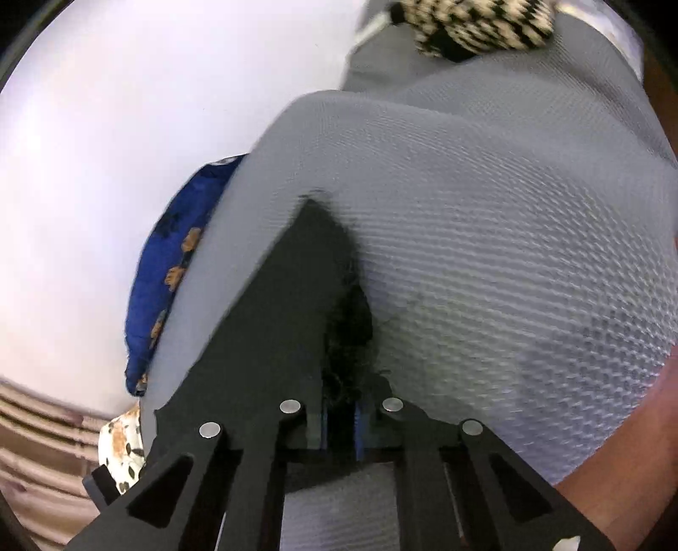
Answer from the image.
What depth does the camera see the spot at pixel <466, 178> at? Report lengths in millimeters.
120 mm.
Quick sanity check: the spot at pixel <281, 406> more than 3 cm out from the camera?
Yes.
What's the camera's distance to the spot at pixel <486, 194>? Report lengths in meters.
0.109 m.
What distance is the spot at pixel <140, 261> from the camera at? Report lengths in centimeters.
48.5 cm.
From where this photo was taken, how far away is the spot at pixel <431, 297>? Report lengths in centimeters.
11.6 cm.
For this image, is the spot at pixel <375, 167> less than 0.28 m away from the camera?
Yes.
